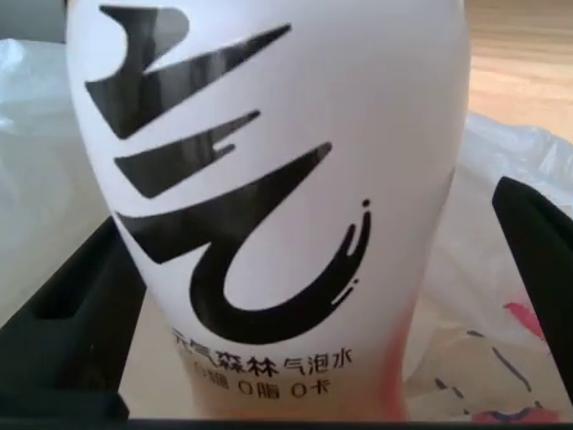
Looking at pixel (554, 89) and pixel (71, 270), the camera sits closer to pixel (71, 270).
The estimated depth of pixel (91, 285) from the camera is 0.084m.
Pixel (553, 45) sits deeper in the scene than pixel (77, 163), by 0.229m.
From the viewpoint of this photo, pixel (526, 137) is 0.146m away.
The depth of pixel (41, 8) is 0.354m.
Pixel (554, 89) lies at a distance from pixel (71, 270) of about 0.388m.
